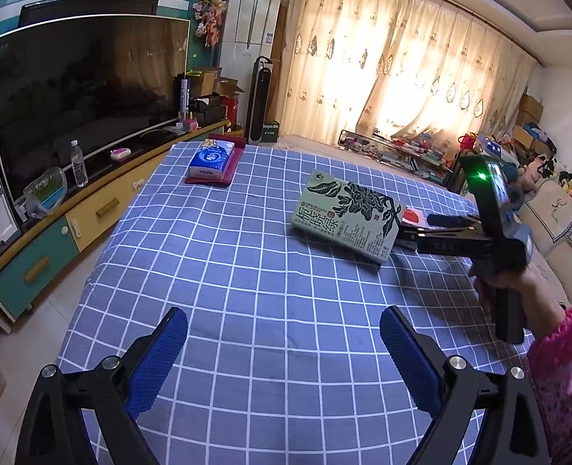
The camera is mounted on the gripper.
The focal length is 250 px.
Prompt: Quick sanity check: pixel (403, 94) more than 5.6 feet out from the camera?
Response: Yes.

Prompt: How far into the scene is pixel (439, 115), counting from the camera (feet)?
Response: Somewhere near 7.2 feet.

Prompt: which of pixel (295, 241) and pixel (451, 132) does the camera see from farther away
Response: Pixel (451, 132) is farther.

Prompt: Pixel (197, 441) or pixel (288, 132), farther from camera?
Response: Pixel (288, 132) is further away.

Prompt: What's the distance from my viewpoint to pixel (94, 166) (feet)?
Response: 3.4 feet or so.

